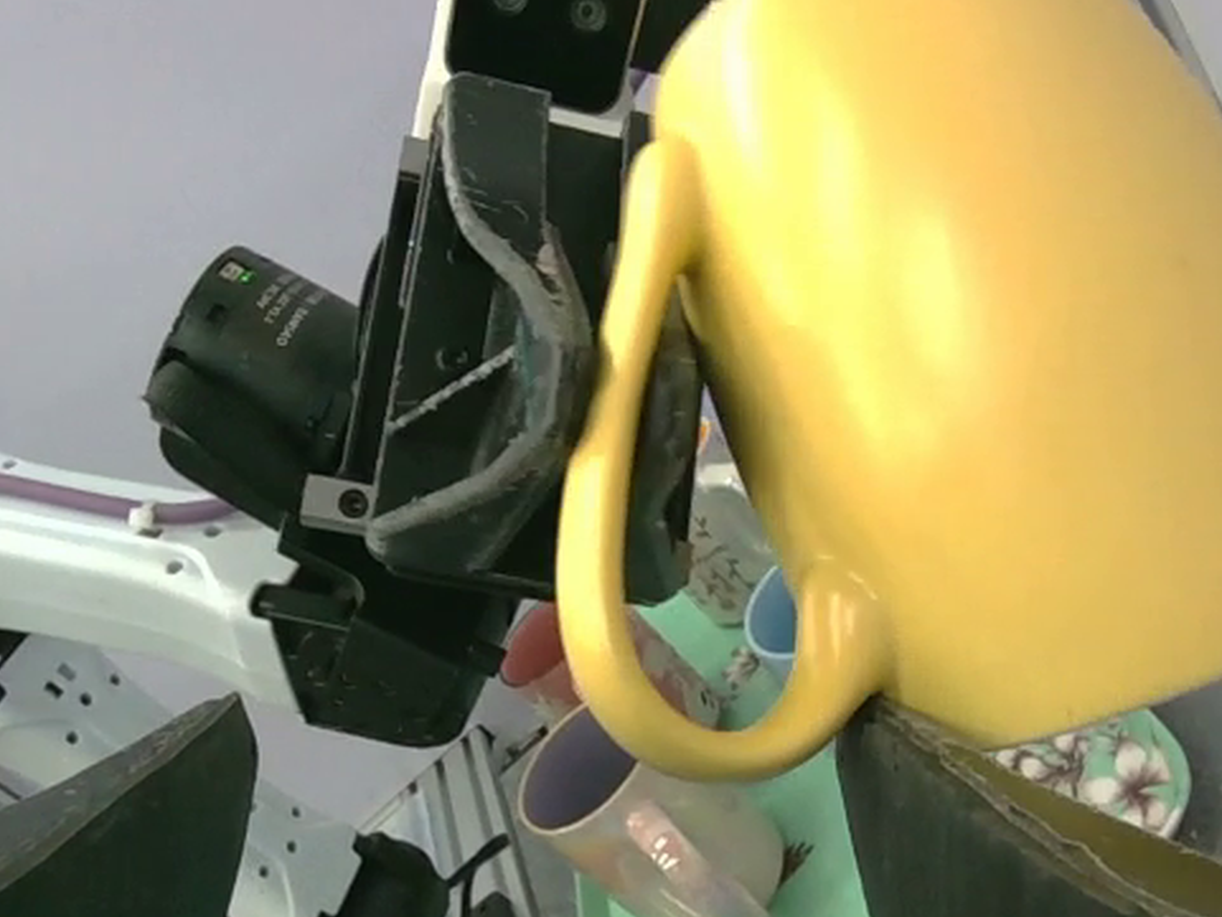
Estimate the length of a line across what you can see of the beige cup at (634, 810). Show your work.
Real span ~ 14.1 cm
Edge pixels: (544, 741), (769, 914)
Span in pixels = sqrt((769 - 544)**2 + (914 - 741)**2) = 284 px
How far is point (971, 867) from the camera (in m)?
0.10
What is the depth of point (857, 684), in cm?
13.4
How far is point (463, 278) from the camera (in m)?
0.21
